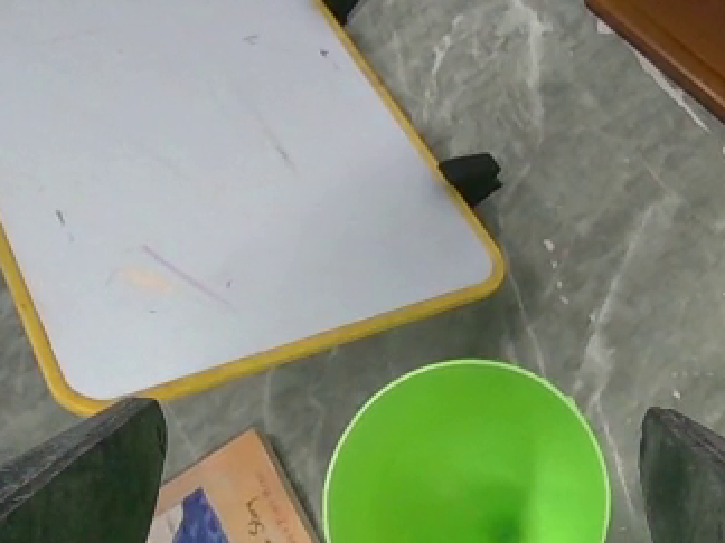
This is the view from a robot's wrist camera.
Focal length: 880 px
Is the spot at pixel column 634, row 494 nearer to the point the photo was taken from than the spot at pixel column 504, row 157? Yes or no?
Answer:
Yes.
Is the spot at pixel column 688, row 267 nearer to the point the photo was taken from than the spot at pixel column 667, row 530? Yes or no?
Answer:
No.
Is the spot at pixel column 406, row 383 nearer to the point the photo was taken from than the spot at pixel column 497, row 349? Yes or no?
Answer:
Yes.
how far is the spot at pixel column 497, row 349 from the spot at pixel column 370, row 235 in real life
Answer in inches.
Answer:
Approximately 3.4 inches.
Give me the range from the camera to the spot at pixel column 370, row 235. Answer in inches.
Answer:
Approximately 16.0 inches.
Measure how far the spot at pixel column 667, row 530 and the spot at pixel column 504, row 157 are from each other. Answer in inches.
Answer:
Approximately 13.9 inches.
